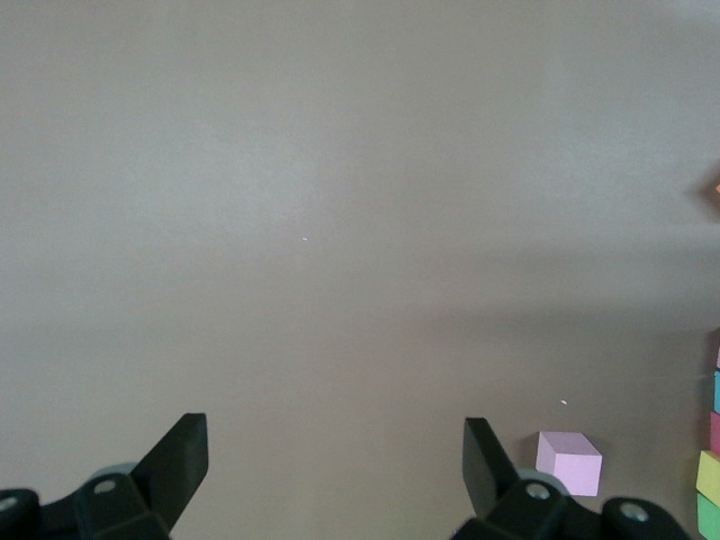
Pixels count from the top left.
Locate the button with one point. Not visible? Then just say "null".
null
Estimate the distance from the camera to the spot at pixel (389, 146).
23.1 in
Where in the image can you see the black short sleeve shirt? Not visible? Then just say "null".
null
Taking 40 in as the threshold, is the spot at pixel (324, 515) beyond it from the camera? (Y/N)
N
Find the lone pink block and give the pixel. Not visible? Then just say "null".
(568, 461)
